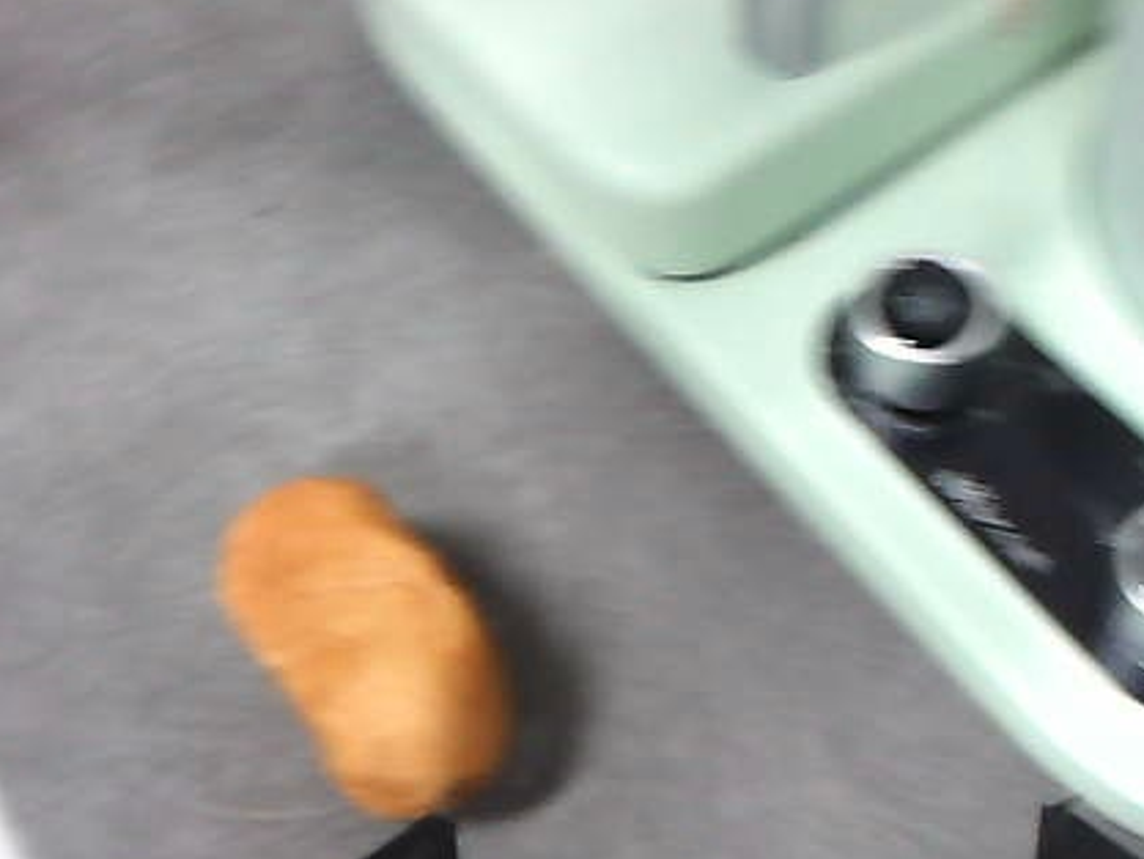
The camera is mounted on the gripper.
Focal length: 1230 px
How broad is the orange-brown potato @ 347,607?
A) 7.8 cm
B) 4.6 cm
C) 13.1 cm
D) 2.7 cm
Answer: B
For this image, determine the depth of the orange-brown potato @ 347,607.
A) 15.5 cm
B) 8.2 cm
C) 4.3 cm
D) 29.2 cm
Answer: D
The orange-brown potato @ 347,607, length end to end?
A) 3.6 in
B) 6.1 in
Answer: A
